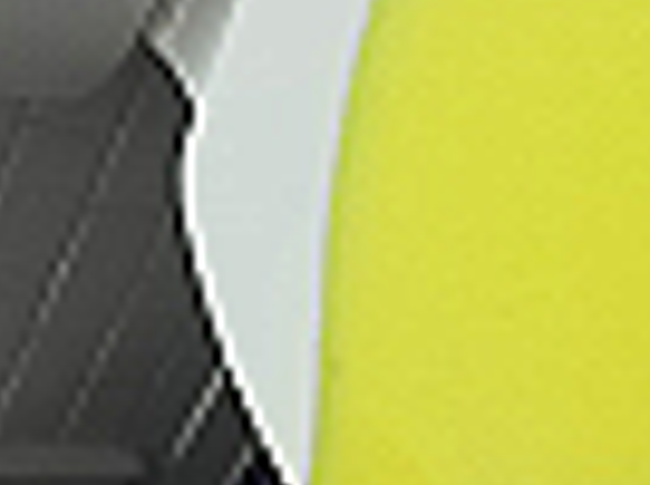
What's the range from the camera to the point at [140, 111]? Approximately 0.806m
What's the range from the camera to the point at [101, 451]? Approximately 1.084m
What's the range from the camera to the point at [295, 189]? Approximately 0.344m
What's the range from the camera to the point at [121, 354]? Approximately 0.994m
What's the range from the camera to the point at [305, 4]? Approximately 0.351m
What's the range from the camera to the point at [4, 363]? Approximately 0.935m
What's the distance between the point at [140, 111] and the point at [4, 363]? Approximately 0.316m
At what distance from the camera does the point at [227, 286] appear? Approximately 0.375m
